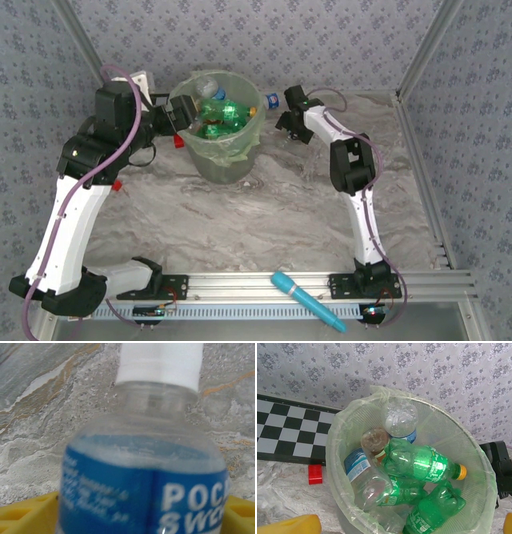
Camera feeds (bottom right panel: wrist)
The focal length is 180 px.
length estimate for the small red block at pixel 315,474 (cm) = 5.1
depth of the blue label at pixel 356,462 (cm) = 28.0
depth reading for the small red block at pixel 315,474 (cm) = 47.0
